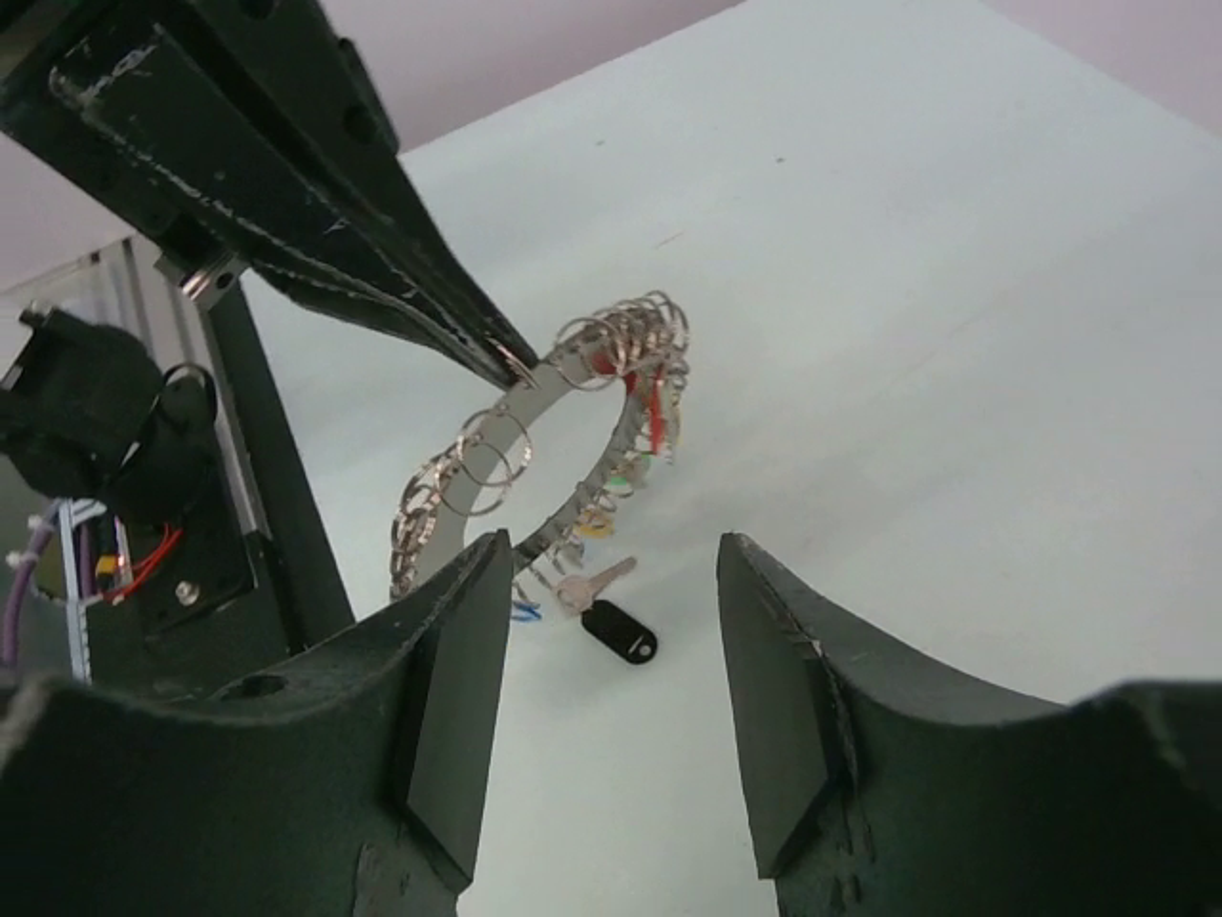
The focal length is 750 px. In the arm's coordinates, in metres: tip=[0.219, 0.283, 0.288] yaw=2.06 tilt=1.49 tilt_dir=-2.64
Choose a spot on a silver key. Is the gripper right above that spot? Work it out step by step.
Silver key: pixel (575, 591)
Going straight down, the gripper lands at: (696, 798)
Gap right in the picture ≈ -0.064 m
Gap up in the picture ≈ 0.113 m
Picture right, in the arm's axes = (cos(yaw), sin(yaw)) = (cos(2.06), sin(2.06)) = (-0.470, 0.883)
Picture up, in the arm's axes = (-sin(yaw), cos(yaw)) = (-0.883, -0.470)
Move = gap right × picture right + gap up × picture up = -0.064 × (-0.470, 0.883) + 0.113 × (-0.883, -0.470) = (-0.070, -0.110) m
Goal = tip + move = (0.219, 0.283) + (-0.070, -0.110) = (0.149, 0.173) m
Distance to move = √((-0.070)² + (-0.110)²) = 0.130 m
Lined up (within 0.02 m)? 0.130 ≥ 0.02, so no
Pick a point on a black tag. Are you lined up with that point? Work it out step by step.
Black tag: pixel (604, 621)
Going straight down, the gripper lands at: (696, 798)
Gap right in the picture ≈ -0.047 m
Gap up in the picture ≈ 0.093 m
Picture right, in the arm's axes = (cos(yaw), sin(yaw)) = (cos(2.06), sin(2.06)) = (-0.470, 0.883)
Picture up, in the arm's axes = (-sin(yaw), cos(yaw)) = (-0.883, -0.470)
Move = gap right × picture right + gap up × picture up = -0.047 × (-0.470, 0.883) + 0.093 × (-0.883, -0.470) = (-0.060, -0.085) m
Goal = tip + move = (0.219, 0.283) + (-0.060, -0.085) = (0.159, 0.198) m
Distance to move = √((-0.060)² + (-0.085)²) = 0.104 m
Lined up (within 0.02 m)? 0.104 ≥ 0.02, so no
